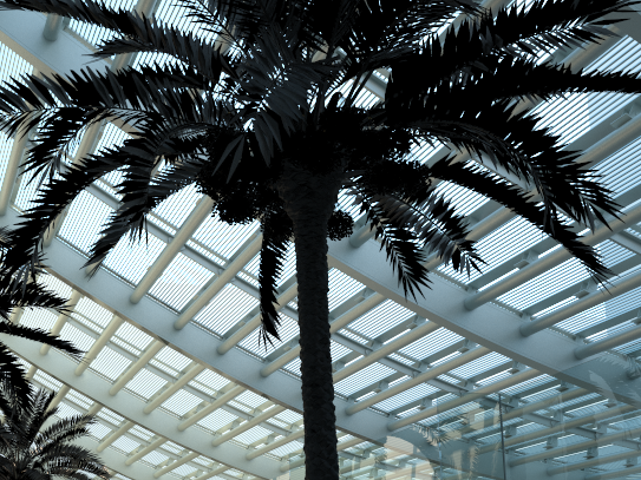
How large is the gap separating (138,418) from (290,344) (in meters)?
7.48

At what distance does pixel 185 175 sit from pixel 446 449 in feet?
10.9

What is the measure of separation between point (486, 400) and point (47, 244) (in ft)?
43.4

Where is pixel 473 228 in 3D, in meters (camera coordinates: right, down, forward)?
(1.89, -0.12, 13.19)

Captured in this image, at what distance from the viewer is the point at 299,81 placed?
6.38m

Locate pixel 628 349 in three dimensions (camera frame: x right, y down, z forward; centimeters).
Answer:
(182, 65, 622)

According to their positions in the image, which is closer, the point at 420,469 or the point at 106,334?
the point at 420,469

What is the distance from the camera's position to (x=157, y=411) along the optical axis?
82.2ft

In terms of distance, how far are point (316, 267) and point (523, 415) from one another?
6.13 ft

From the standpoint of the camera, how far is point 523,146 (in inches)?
282

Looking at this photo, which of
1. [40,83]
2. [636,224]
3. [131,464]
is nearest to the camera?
[40,83]

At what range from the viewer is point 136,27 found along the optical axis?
7543 mm

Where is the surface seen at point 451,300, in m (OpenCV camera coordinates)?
(1.85, 0.86, 14.84)

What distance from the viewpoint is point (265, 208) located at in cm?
851

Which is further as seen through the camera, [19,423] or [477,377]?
[477,377]

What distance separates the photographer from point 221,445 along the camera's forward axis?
2541 centimetres

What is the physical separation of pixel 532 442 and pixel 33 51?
9.18 meters

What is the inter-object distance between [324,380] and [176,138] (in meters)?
2.34

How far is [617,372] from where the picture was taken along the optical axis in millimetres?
6273

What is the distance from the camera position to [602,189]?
27.9ft

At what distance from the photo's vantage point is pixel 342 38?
7592 mm

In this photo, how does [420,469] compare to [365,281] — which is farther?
[365,281]

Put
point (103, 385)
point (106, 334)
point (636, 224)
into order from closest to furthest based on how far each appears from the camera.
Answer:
1. point (636, 224)
2. point (106, 334)
3. point (103, 385)
